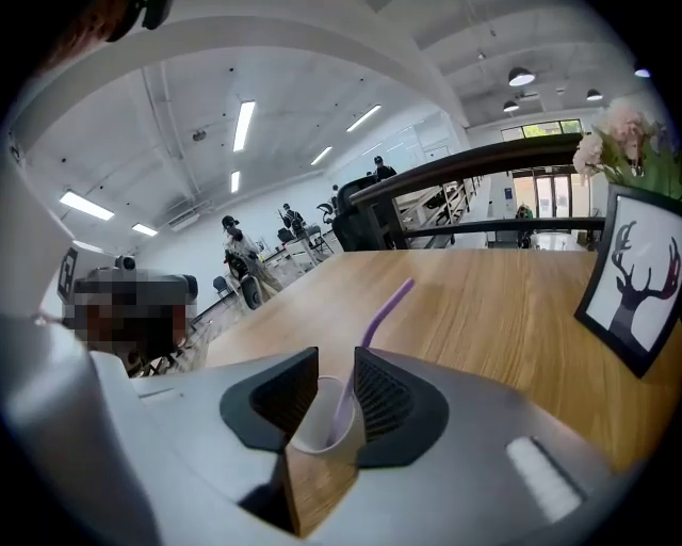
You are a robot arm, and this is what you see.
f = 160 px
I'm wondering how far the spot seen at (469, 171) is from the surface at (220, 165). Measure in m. 5.29 m.
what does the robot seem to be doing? grasping or placing a cup with a straw
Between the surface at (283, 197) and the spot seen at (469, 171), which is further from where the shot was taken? The surface at (283, 197).
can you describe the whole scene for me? a gripper with black fingers is over a wooden table, right at a white cup with a purple straw in it. to the right there's a framed picture of a deer with some pink flowers behind it. the background is a big white room with ceiling lights, a few people and some chairs.
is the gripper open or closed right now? it's partly open, with a gap between its two black fingers.
